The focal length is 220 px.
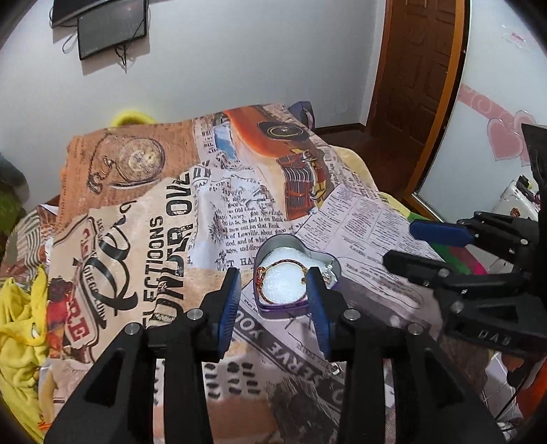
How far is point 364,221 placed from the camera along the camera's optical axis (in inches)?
12.60

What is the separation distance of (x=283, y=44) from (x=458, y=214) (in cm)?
154.7

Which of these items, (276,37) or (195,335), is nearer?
(195,335)

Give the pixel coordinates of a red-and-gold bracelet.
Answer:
(274,266)

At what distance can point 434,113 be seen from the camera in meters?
1.21

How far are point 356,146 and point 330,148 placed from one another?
1.51 meters

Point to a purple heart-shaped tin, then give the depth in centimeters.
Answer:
(264, 307), 20.7 centimeters

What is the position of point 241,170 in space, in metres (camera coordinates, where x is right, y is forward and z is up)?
(-0.057, 0.375, 0.091)

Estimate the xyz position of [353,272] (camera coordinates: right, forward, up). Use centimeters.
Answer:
(10.2, 25.9, -6.5)

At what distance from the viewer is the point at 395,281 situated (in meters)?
0.24

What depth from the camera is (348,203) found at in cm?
34.6

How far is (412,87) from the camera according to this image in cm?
128.2

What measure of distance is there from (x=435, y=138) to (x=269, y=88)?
1126mm

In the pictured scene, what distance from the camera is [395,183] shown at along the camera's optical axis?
1.46 metres

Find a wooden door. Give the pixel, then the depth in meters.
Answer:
[414, 81], 1.229 meters

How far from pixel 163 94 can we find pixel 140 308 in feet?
4.17

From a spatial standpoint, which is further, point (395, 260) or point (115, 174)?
point (115, 174)

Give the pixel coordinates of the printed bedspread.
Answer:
(161, 218)

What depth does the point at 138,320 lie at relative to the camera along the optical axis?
188 mm

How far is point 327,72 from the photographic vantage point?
1423 mm

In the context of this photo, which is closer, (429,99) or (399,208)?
(399,208)
